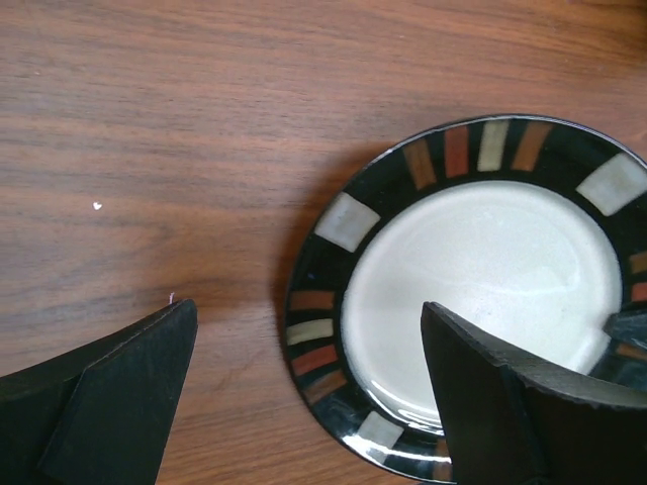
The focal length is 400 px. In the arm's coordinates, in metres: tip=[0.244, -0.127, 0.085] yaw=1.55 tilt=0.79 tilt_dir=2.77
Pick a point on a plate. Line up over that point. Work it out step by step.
Plate: at (506, 219)
Spot straight below the gripper: (268, 276)
Gap right in the image ≈ 0.126 m
Gap up in the image ≈ 0.032 m
Image right, in the arm's axes = (cos(yaw), sin(yaw)) = (cos(1.55), sin(1.55)) = (0.021, 1.000)
Image up, in the arm's axes = (-sin(yaw), cos(yaw)) = (-1.000, 0.021)
Move = gap right × image right + gap up × image up = 0.126 × (0.021, 1.000) + 0.032 × (-1.000, 0.021) = (-0.029, 0.127) m
Goal = tip + move = (0.244, -0.127) + (-0.029, 0.127) = (0.215, 0.000) m
Length of the move = √((-0.029)² + 0.127²) = 0.130 m
Already lined up (within 0.02 m)? 0.130 ≥ 0.02, so no
